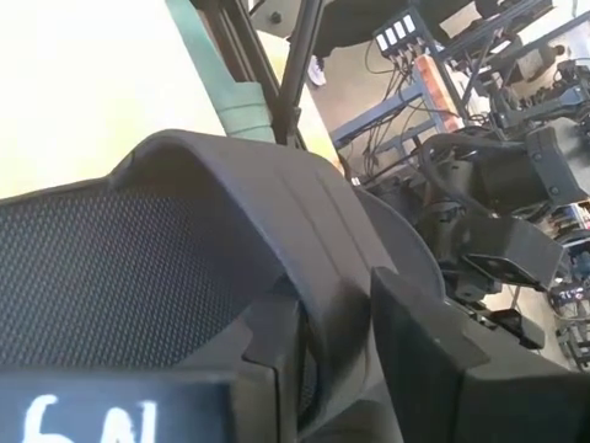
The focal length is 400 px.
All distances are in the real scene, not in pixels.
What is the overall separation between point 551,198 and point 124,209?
11.58 inches

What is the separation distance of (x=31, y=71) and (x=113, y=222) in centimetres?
8.5

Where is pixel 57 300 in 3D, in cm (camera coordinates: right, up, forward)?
(-6.8, -2.3, 11.2)

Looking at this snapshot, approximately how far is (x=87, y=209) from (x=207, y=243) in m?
0.04

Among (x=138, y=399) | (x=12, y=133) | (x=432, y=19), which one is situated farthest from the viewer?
(x=432, y=19)

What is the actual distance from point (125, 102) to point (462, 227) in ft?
0.82

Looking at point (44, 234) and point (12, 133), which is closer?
point (44, 234)

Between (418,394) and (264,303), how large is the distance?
33 millimetres

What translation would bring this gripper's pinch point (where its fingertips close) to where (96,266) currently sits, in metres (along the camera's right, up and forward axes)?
(-0.069, 0.005, 0.011)

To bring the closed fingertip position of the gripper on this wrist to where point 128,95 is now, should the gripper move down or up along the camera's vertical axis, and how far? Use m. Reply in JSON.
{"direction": "up", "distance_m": 0.080}

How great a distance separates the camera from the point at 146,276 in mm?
126

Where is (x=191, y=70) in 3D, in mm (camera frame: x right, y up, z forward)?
(-61, 88, 233)

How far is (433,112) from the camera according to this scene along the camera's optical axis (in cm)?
156.1

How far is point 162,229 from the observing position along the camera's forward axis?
132mm

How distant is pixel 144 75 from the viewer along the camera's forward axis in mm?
205

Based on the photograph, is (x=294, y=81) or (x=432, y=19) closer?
(x=294, y=81)

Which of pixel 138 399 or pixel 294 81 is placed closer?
pixel 138 399

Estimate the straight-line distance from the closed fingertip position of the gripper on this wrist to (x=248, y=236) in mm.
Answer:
39

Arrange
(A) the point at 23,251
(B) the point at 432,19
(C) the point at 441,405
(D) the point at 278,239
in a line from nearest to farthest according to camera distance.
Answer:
(C) the point at 441,405 → (D) the point at 278,239 → (A) the point at 23,251 → (B) the point at 432,19

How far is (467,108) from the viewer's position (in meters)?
1.64

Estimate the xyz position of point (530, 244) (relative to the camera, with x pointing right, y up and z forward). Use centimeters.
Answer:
(16.0, -1.5, 27.2)

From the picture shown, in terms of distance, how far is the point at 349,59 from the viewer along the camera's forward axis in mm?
2040

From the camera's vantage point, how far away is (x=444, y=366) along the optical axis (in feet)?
0.20

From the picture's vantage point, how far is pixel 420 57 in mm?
1617

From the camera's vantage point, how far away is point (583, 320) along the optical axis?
4.22 metres

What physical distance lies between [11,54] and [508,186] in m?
0.32

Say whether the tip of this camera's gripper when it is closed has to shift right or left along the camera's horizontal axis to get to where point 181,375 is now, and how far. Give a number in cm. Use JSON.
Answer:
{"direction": "left", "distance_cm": 1.9}
